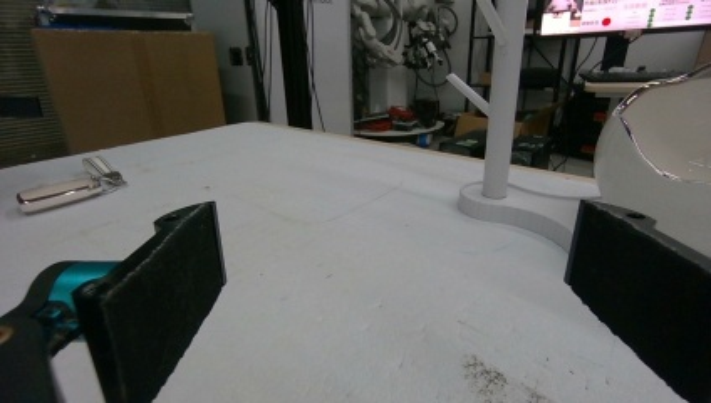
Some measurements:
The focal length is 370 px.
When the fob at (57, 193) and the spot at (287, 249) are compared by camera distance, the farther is the fob at (57, 193).
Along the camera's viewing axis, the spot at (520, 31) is 261 millimeters out.
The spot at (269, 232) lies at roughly 291 millimeters from the camera.
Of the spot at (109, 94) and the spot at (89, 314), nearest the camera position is the spot at (89, 314).
